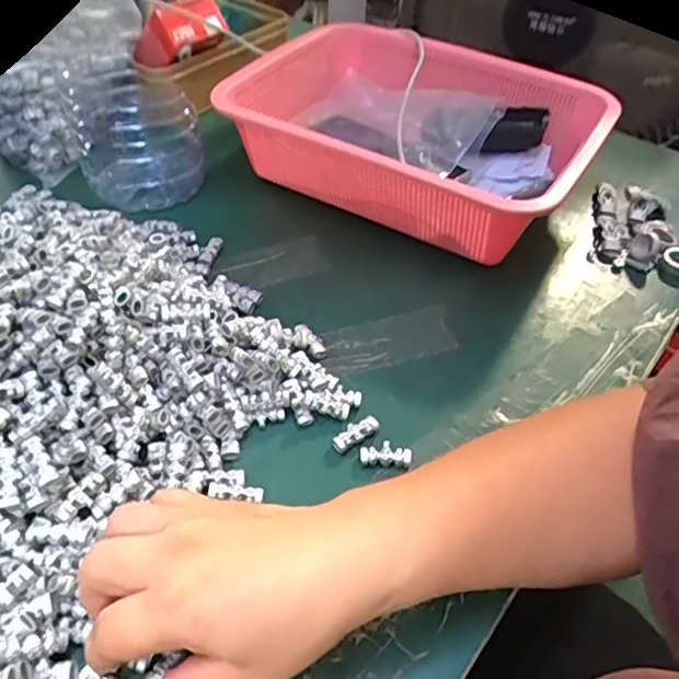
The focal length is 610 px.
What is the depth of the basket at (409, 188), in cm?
55.0
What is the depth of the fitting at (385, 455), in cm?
36.4
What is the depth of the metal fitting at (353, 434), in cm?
37.2
